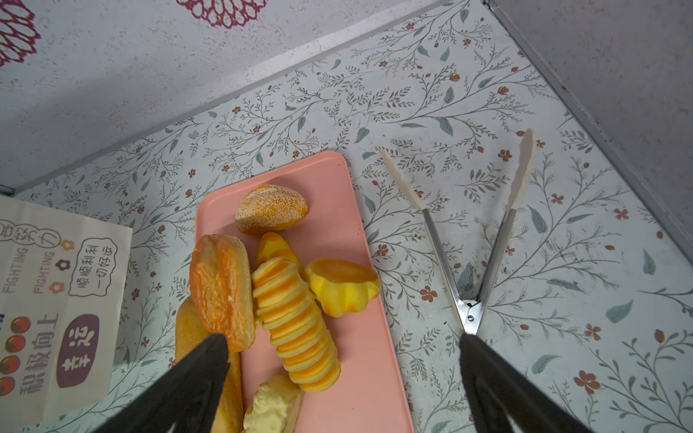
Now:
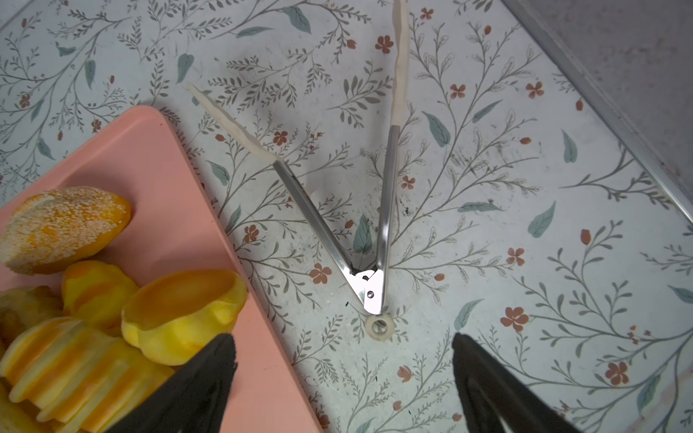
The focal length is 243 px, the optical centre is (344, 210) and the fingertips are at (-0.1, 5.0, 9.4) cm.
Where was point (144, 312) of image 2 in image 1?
[325, 272]
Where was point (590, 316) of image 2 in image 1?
[659, 404]
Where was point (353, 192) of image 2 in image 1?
[464, 245]
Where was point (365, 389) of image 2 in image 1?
[448, 395]
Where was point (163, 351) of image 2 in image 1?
[336, 299]
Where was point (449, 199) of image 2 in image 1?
[540, 271]
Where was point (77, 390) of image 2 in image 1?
[288, 303]
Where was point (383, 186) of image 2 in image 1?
[493, 247]
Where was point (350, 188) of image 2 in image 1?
[462, 241]
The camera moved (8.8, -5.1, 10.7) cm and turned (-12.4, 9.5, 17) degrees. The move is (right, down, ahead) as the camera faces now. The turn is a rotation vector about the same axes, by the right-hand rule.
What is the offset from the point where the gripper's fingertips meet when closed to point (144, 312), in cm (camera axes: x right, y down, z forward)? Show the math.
Match in image 1: (325, 272)
Lens distortion: small
Corrected for the turn = (325, 272) rotated by (12.4, -9.5, -17) degrees = (297, 228)
Shift in x = 297 − 144 = 153 px
Pixels from centre = 297 − 344 = -47 px
Depth = (focal length × move right − pixels from centre × move ahead) ÷ shift = (243 × 8.8 − (-47) × 10.7) ÷ 153 = (2138.4 − (-502.9)) ÷ 153 = 2641.3 ÷ 153 = 17.3 cm
Right of the camera ≈ -14.3 cm
Down from the camera ≈ 6.8 cm
From the fingertips = (right, down, depth) − fingertips = (-14.3, 6.8, 17.3) − (-0.1, 5.0, 9.4) = (-14.2, 1.8, 7.9) cm
Is that point where the fingertips would close? no
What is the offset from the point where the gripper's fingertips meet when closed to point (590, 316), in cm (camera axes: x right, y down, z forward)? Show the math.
Match in image 1: (659, 404)
Lens distortion: small, but non-square pixels can throw off triangulation
Depth ≈ 18.6 cm
Right of the camera ≈ 19.0 cm
Down from the camera ≈ 7.7 cm
From the fingertips = (right, down, depth) − fingertips = (19.0, 7.7, 18.6) − (-0.1, 5.0, 9.4) = (19.1, 2.7, 9.2) cm
Is that point where the fingertips would close? no
